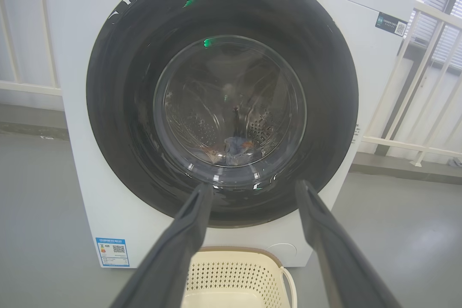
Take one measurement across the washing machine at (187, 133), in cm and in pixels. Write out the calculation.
Physical span ≈ 56.5 cm
Edge pixels: (69, 133), (362, 133)
Span in pixels = 362 - 69 = 293 px
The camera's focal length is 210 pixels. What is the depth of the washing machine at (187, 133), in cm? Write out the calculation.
Depth = focal length * physical span / span in pixels = 210 * 56.5 / 293 = 40.5 cm
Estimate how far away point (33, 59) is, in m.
0.839
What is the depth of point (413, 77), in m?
1.151
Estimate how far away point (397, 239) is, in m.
0.830
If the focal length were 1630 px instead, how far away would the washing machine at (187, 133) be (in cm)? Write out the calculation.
Depth = focal length * physical span / span in pixels = 1630 * 56.5 / 293 = 314.3 cm
